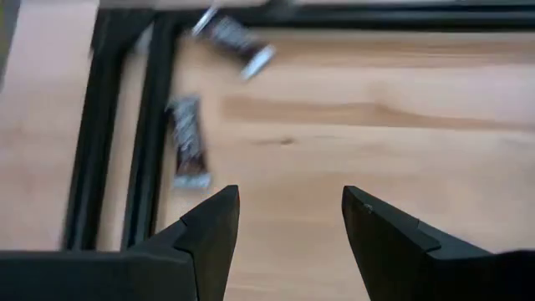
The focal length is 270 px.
The distance from the gripper fingertips to the black frame rail at (155, 125) is what? A rough figure will do. Answer: About 20 centimeters.
